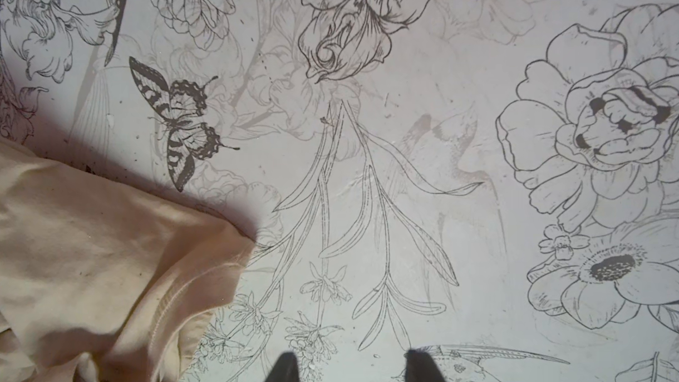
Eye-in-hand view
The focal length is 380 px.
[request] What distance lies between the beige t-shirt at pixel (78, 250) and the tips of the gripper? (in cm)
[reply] roughly 24.5 cm
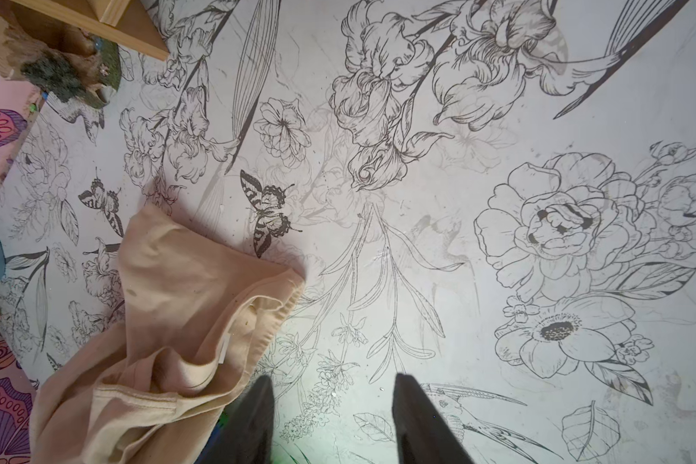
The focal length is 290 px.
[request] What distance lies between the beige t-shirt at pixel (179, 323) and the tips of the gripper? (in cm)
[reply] roughly 26.7 cm
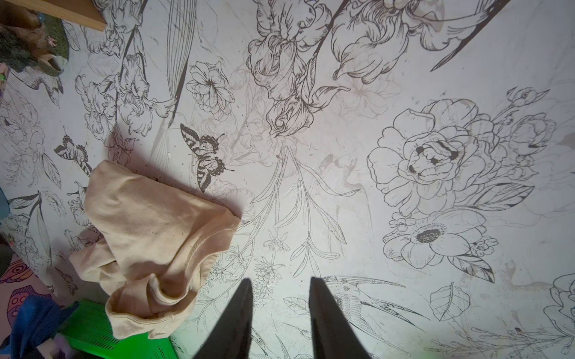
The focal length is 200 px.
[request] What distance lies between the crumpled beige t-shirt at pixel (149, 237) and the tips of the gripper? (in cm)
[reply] roughly 25.3 cm
